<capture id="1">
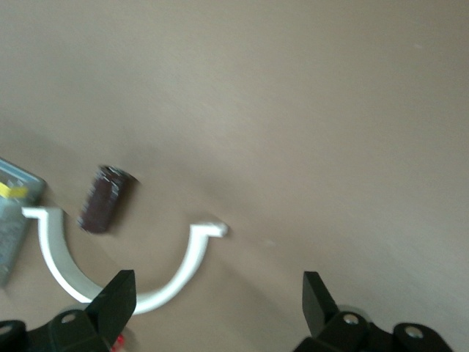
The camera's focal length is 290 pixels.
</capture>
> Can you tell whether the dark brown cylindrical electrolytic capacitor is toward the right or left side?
Left
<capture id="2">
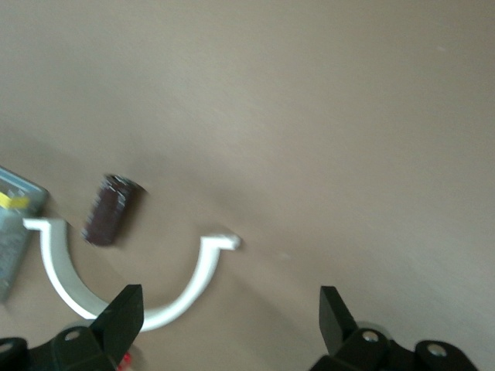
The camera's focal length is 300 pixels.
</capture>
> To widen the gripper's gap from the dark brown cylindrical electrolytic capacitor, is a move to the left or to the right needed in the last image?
Right
